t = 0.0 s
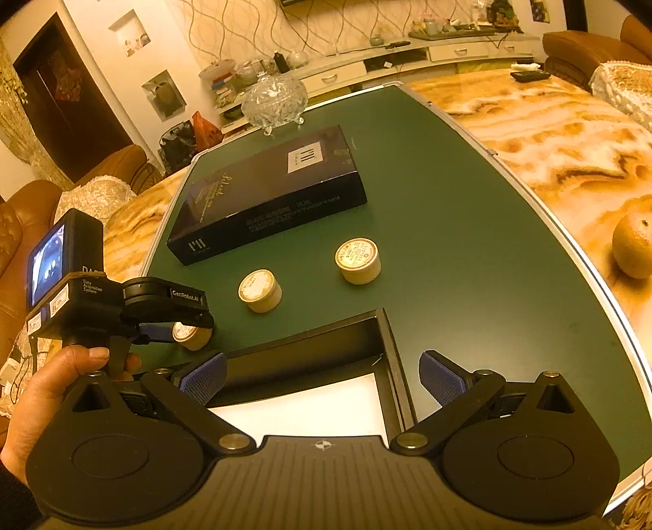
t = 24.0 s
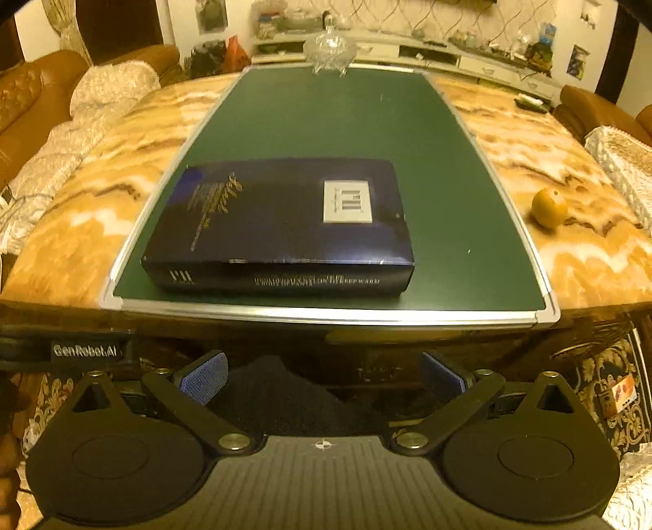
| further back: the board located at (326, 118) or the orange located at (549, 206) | the board |
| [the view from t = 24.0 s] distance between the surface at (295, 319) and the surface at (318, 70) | 77 centimeters |
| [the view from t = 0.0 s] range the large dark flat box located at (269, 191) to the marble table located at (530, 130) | 45 centimeters |
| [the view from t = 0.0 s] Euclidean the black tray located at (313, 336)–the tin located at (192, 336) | 16 centimeters |
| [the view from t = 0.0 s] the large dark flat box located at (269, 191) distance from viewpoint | 36 centimeters |
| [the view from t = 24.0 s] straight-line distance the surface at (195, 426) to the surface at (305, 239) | 24 centimeters |
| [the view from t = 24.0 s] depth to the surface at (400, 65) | 167 centimeters |
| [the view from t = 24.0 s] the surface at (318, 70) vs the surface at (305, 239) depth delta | 44 centimeters |
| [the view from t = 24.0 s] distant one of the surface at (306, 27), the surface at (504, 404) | the surface at (306, 27) |
